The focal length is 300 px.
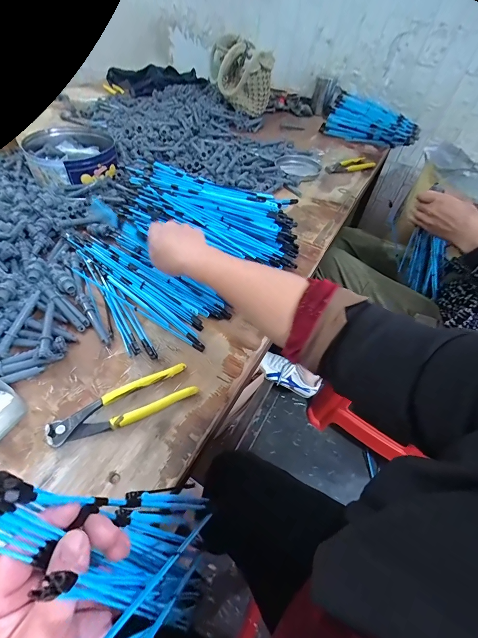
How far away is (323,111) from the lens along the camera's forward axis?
55.10 inches

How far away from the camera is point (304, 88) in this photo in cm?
153.4

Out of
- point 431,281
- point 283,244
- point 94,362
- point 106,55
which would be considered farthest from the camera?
point 106,55

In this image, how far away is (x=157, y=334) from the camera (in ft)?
1.443

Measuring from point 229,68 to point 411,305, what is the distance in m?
1.101

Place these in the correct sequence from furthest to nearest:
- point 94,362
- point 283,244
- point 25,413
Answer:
point 283,244 > point 94,362 > point 25,413

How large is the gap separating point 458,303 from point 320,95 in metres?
1.244

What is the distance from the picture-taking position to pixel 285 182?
0.789 metres

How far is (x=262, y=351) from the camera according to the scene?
0.435 meters

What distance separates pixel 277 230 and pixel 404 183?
47.37 inches

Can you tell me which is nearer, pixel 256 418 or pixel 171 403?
pixel 171 403

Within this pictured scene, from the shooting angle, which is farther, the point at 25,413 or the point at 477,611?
the point at 25,413

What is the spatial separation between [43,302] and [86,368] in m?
0.134

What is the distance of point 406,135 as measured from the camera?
1114mm

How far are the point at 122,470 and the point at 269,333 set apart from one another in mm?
216

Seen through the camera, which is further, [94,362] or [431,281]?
[431,281]

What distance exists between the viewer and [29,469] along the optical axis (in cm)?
30.8

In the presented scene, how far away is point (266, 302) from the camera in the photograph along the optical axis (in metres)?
0.343

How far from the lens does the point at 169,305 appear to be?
461 millimetres

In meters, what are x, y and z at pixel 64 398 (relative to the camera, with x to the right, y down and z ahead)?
(-0.211, 0.096, 0.365)

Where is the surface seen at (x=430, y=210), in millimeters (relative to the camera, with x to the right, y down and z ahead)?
(353, -199, 554)

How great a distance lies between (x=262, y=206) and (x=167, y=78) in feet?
4.256

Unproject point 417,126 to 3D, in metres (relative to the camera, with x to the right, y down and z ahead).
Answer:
(0.709, -0.765, 1.196)
